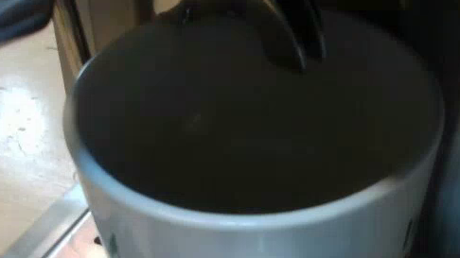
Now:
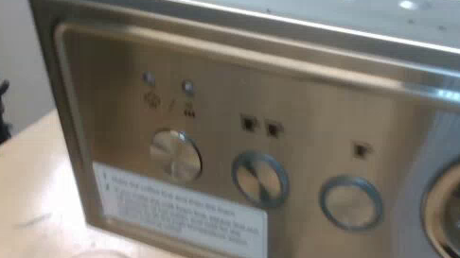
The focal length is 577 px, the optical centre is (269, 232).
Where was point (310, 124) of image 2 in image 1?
out of view
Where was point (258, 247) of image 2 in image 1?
out of view
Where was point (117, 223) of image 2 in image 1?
out of view
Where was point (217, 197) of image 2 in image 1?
out of view
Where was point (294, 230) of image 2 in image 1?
out of view
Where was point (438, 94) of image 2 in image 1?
out of view
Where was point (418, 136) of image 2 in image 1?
out of view
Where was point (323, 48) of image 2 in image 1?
out of view
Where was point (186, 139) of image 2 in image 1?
out of view
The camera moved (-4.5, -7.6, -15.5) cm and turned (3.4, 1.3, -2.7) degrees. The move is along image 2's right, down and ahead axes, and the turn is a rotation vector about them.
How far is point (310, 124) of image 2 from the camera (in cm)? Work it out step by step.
In image 1: out of view, so can't triangulate
Depth by eye ~ 16.2 cm
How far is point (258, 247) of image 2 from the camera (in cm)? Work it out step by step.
In image 1: out of view, so can't triangulate
Depth by eye ~ 20.2 cm
